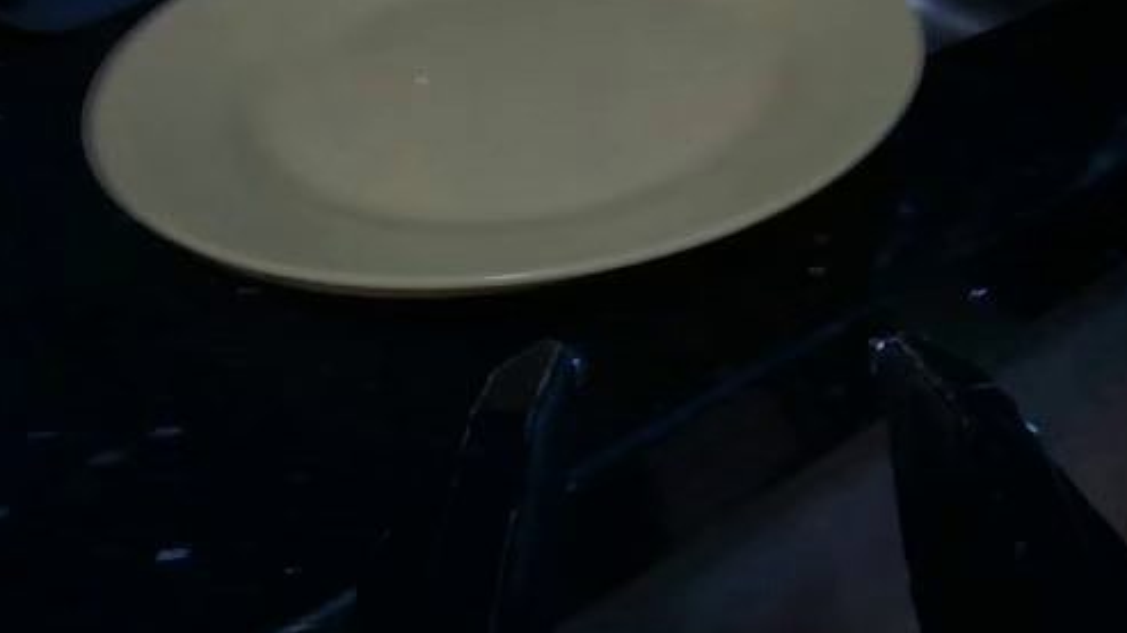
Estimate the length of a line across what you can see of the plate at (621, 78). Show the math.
Actual size ≈ 20.9 cm
Opposite edges: (85, 140), (919, 44)
Size in the image = sqrt((919 - 85)^2 + (140 - 44)^2) = 840 px
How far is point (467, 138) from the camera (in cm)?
24.9
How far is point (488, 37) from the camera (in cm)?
29.7
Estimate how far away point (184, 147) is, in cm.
23.0
